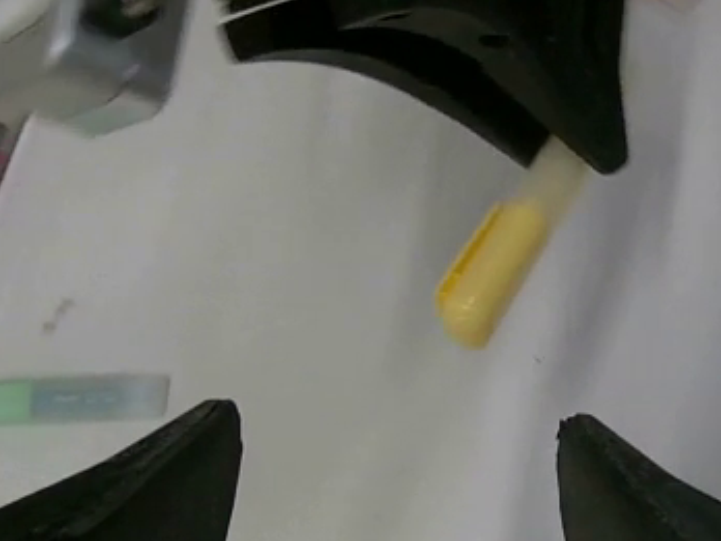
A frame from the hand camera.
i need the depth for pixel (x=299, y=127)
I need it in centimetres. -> 48.0
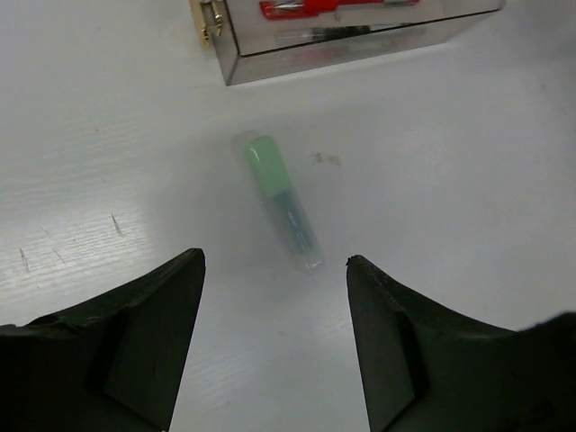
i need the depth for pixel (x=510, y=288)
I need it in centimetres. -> 37.1
